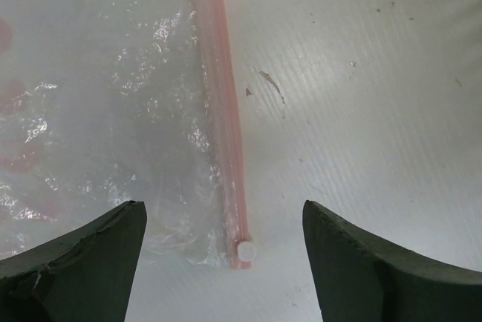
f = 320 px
distance from fingertips to the white end stud at x=246, y=249? No need to be exact. Use a full sentence.

Measured at the fingertips, my distance to the white end stud at x=246, y=249 is 10 centimeters.

